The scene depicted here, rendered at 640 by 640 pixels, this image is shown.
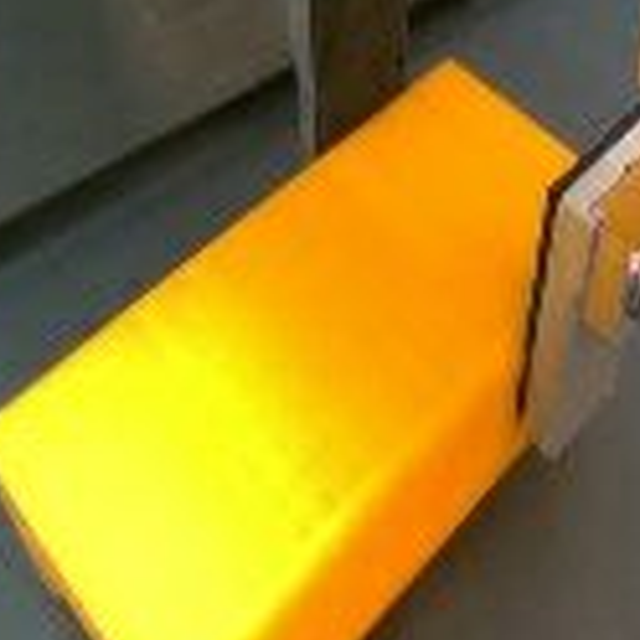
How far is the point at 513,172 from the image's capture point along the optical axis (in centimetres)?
15.0

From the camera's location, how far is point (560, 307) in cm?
11.7

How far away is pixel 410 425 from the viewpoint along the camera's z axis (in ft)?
0.399

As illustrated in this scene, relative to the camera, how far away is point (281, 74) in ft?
0.693

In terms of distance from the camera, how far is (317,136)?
160 millimetres

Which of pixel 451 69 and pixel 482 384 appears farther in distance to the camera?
pixel 451 69

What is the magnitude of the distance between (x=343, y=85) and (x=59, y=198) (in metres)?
0.072

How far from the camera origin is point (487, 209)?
14.5cm

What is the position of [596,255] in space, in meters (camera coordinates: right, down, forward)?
(0.039, -0.007, 0.111)

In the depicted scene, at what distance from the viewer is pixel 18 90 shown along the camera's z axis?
0.597ft

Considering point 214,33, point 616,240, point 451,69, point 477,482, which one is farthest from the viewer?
point 214,33

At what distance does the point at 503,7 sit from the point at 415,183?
105mm

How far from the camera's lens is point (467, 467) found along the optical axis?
5.26 inches

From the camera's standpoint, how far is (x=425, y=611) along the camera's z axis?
13.9cm

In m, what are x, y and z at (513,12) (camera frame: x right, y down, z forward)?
(0.056, -0.065, 0.235)

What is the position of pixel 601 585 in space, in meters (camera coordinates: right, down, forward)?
(0.051, 0.036, 0.141)

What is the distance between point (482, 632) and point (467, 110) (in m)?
0.075

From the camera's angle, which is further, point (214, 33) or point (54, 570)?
point (214, 33)

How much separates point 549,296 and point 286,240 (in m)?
0.047

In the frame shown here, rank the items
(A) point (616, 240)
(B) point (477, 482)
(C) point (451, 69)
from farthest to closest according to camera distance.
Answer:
(C) point (451, 69) → (B) point (477, 482) → (A) point (616, 240)

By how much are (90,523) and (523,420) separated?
7.1cm

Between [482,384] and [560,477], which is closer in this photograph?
[482,384]
